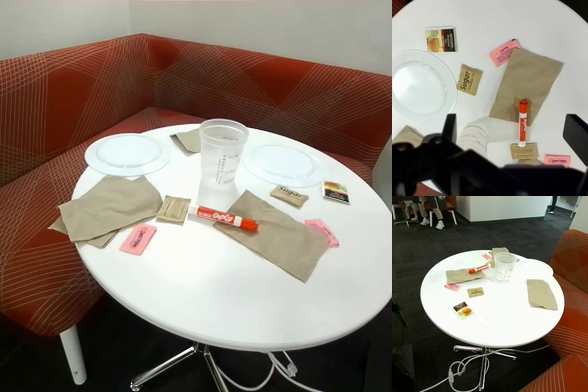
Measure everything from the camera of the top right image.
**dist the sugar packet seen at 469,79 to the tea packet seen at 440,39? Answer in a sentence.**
My estimate is 10.5 centimeters.

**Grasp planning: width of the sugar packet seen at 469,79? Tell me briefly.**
4.6 centimeters

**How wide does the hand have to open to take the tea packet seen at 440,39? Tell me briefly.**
6.3 centimeters

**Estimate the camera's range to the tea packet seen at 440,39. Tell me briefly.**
41.7 centimeters.

